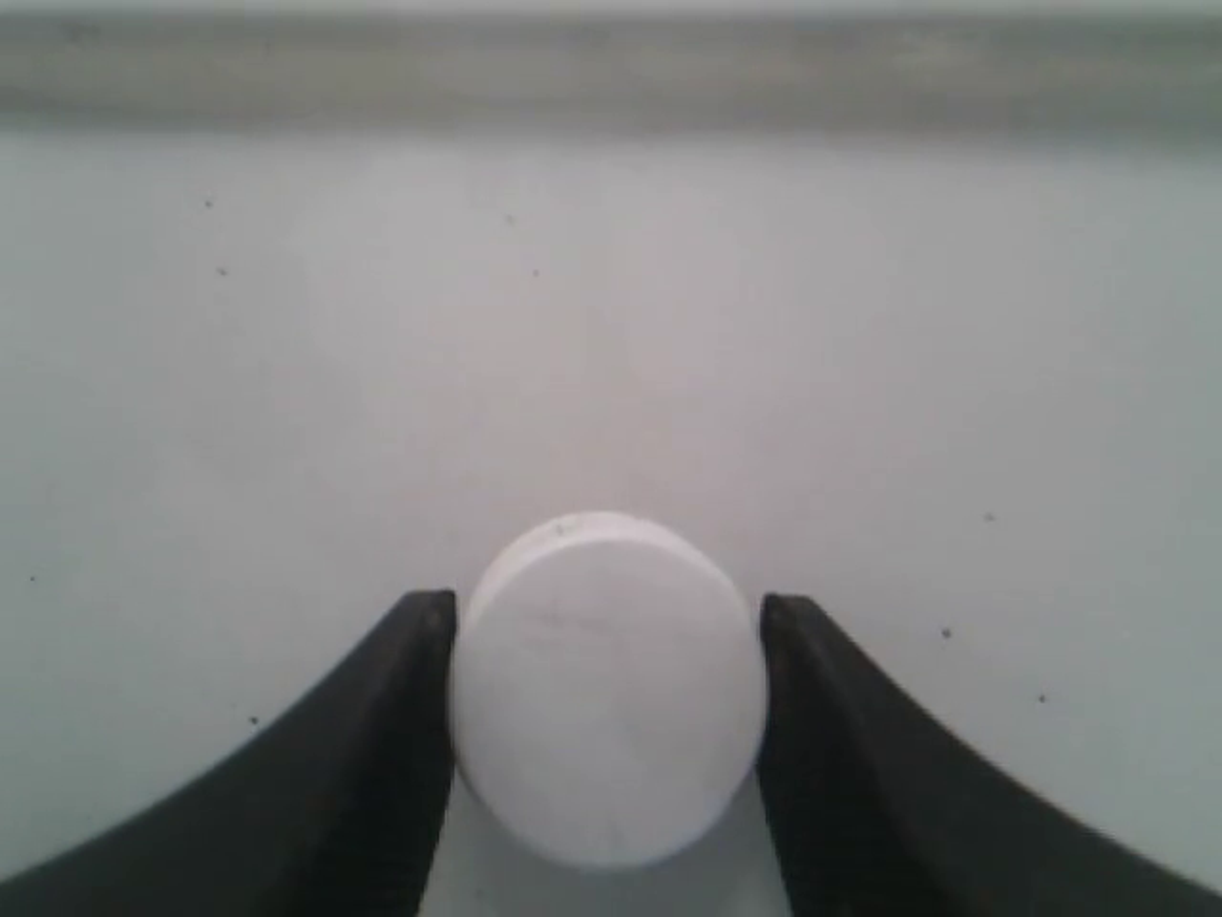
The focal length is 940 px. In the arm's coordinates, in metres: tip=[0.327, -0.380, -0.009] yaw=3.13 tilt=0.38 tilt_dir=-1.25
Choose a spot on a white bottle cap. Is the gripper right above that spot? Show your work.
White bottle cap: pixel (608, 707)
Where the gripper would land: (636, 630)
Error right in the picture ≈ 0.002 m
Error up in the picture ≈ 0.002 m
Picture right, in the arm's axes = (cos(yaw), sin(yaw)) = (cos(3.13), sin(3.13)) = (-1.000, 0.012)
Picture up, in the arm's axes = (-sin(yaw), cos(yaw)) = (-0.012, -1.000)
Move = error right · picture right + error up · picture up = 0.002 · (-1.000, 0.012) + 0.002 · (-0.012, -1.000) = (-0.002, -0.002) m
New position = tip + move = (0.327, -0.380) + (-0.002, -0.002) = (0.325, -0.382) m
Distance to move = √((-0.002)² + (-0.002)²) = 0.003 m
Lined up (within 0.02 m)? 0.003 < 0.02, so yes
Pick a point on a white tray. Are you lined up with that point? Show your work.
White tray: pixel (611, 287)
Where the gripper would land: (636, 630)
Error right in the picture ≈ -0.004 m
Error up in the picture ≈ 0.052 m
Picture right, in the arm's axes = (cos(yaw), sin(yaw)) = (cos(3.13), sin(3.13)) = (-1.000, 0.012)
Picture up, in the arm's axes = (-sin(yaw), cos(yaw)) = (-0.012, -1.000)
Move = error right · picture right + error up · picture up = -0.004 · (-1.000, 0.012) + 0.052 · (-0.012, -1.000) = (0.003, -0.052) m
New position = tip + move = (0.327, -0.380) + (0.003, -0.052) = (0.330, -0.432) m
Distance to move = √(0.003² + (-0.052)²) = 0.052 m
Lined up (within 0.02 m)? 0.052 ≥ 0.02, so no
